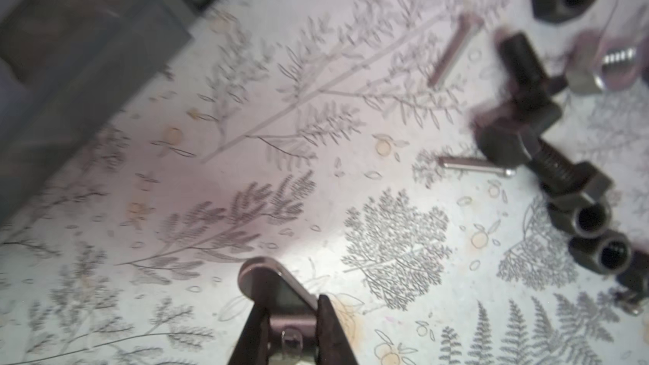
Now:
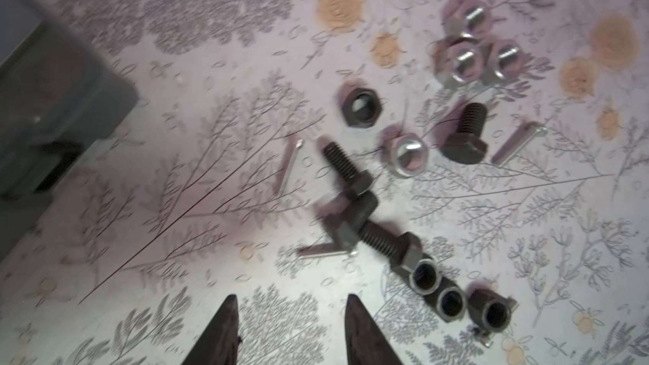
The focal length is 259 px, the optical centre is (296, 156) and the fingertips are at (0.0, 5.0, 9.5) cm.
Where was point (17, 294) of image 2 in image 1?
[143, 138]
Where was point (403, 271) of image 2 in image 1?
[574, 203]
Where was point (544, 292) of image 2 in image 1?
out of view
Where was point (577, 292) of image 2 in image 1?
out of view
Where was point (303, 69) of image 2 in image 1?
out of view
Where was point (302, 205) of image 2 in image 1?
[456, 108]
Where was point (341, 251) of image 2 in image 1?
[494, 169]
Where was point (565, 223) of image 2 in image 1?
out of view
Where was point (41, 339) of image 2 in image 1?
[161, 190]
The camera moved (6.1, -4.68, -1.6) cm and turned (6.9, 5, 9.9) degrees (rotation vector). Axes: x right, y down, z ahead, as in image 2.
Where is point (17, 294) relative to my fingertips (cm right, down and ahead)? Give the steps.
Match in image 1: (143, 138)
Lens distortion: small
Without the rotation = (143, 138) rotated by (-6.9, -5, -9.9) degrees = (112, 199)
Shift in x = 112 − 17 = 95 px
Pixels from centre = 112 − 296 = -184 px
Depth = (focal length × move right − pixels from centre × move ahead) / shift = (259 × 6.1 − (-184) × (-1.6)) / 95 = (1579.9 − 294.4) / 95 = 1285.5 / 95 = 13.5 cm
Right of the camera ≈ -14.6 cm
Down from the camera ≈ 6.8 cm
From the fingertips = (right, down, depth) − fingertips = (-14.6, 6.8, 13.5) − (0.0, 5.0, 9.5) = (-14.6, 1.8, 4.0) cm
Would closing now pinch that exact spot? no
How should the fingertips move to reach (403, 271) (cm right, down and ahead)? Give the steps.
Match in image 1: (574, 203)
Lens distortion: small
Without the rotation = (574, 203) rotated by (-6.9, -5, -9.9) degrees = (540, 186)
Shift in x = 540 − 403 = 137 px
Pixels from centre = 540 − 296 = 244 px
Depth = (focal length × move right − pixels from centre × move ahead) / shift = (259 × 6.1 − 244 × (-1.6)) / 137 = (1579.9 − (-390.4)) / 137 = 1970.3 / 137 = 14.4 cm
Right of the camera ≈ 6.0 cm
Down from the camera ≈ 6.0 cm
From the fingertips = (right, down, depth) − fingertips = (6.0, 6.0, 14.4) − (0.0, 5.0, 9.5) = (6.0, 1.0, 4.9) cm
Would closing now pinch that exact spot? no
